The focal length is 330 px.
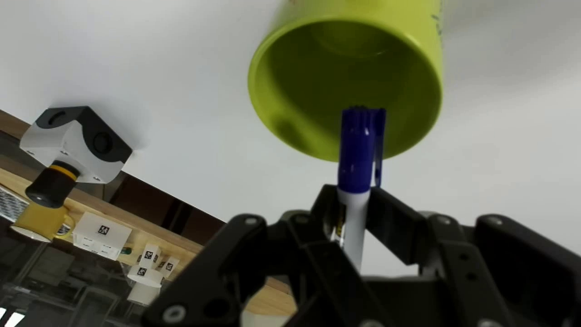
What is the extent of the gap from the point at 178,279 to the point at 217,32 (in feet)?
0.69

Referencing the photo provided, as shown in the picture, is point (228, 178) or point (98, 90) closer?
point (98, 90)

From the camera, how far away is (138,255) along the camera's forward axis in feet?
3.69

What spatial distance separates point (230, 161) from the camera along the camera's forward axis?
15.68 inches

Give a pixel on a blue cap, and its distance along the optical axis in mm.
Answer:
[356, 150], 144 mm

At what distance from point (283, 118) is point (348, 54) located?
8.4cm

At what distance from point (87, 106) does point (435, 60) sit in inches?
15.05

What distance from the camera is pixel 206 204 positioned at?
0.52 metres

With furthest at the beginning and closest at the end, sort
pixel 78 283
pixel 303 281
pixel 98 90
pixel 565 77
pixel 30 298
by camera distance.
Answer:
pixel 78 283 > pixel 30 298 > pixel 98 90 > pixel 565 77 > pixel 303 281

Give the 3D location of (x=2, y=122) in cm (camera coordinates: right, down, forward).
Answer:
(-162.3, -23.9, 187.2)

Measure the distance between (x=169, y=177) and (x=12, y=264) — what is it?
5.27m

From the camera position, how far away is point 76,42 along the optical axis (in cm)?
30.0

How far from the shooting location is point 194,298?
0.283ft

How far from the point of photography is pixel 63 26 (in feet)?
0.94

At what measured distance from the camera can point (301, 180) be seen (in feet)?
1.29

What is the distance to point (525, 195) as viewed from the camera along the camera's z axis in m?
0.32

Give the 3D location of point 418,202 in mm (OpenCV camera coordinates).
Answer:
(140, 42, 369)

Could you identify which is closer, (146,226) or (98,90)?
(98,90)
